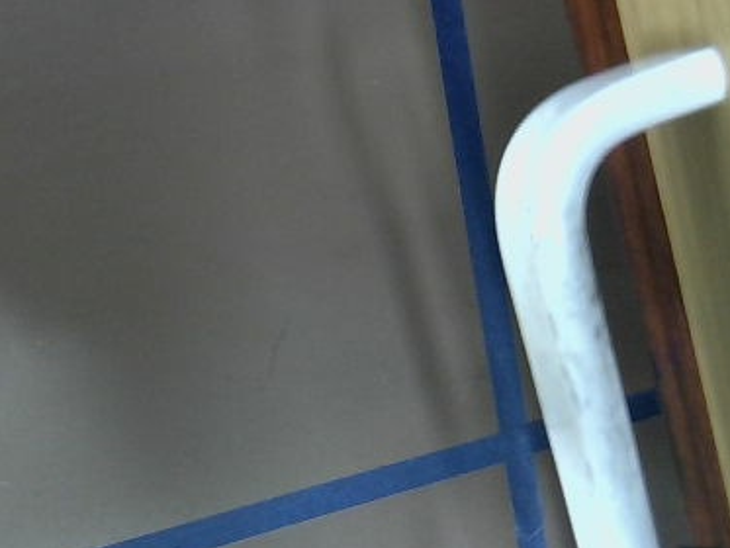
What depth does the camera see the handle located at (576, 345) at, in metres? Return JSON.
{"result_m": 0.131}

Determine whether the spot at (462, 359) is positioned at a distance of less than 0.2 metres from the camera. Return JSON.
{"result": false}

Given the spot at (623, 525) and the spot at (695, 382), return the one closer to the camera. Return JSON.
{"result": "spot at (623, 525)"}

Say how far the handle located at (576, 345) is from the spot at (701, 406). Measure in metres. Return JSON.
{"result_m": 0.060}

